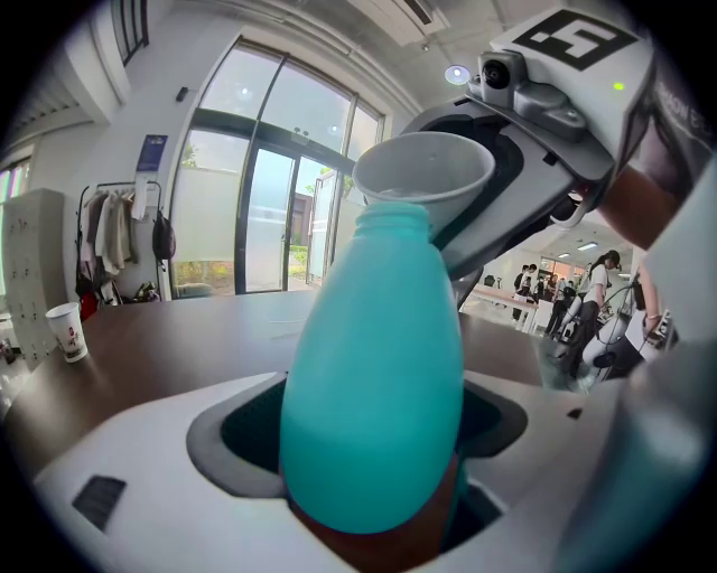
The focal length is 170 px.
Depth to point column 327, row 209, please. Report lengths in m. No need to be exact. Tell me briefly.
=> Approximately 2.9 meters.
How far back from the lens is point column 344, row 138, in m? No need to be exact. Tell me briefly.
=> I'd say 2.5 meters.
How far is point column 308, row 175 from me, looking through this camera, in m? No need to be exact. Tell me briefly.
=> Looks like 2.5 meters.
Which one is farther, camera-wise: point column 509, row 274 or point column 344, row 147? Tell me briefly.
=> Point column 509, row 274 is further.
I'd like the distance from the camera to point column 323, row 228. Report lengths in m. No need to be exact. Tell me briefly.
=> About 3.0 meters.
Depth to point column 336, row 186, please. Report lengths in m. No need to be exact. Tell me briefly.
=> It's about 2.8 meters away.
